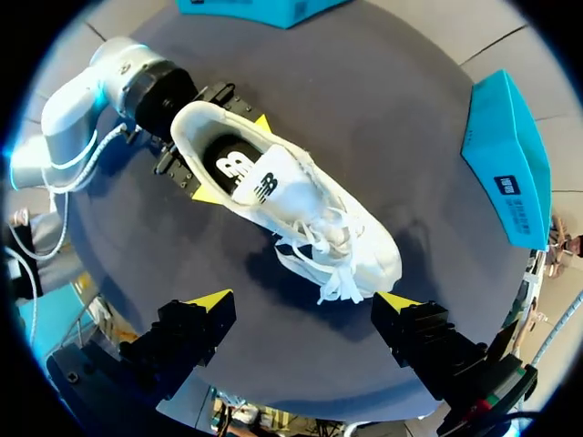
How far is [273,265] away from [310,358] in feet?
0.565

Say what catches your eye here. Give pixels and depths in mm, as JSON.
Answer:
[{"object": "sneaker", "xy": [301, 214], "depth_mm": 154}, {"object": "dark insole", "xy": [223, 155], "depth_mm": 188}]

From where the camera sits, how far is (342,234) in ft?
0.543

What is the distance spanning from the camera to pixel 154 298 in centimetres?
22.6

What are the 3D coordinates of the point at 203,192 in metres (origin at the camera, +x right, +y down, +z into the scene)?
(-0.105, -0.033, 0.178)

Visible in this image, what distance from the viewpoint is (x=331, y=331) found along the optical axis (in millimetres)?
257

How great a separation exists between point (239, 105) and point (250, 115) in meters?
0.021

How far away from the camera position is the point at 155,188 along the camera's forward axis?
0.713 ft

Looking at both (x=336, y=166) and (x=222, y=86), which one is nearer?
(x=222, y=86)

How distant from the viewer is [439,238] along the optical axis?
0.266 m

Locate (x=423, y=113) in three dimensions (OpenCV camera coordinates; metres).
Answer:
(0.211, -0.197, 0.250)

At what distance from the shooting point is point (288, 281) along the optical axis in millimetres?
245

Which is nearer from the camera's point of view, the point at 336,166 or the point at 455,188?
the point at 336,166

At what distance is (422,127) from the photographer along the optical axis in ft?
0.825

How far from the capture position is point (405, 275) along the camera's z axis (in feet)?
0.863

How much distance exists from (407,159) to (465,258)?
236 millimetres

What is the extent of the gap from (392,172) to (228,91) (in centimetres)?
24.0

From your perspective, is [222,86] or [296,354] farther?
[296,354]
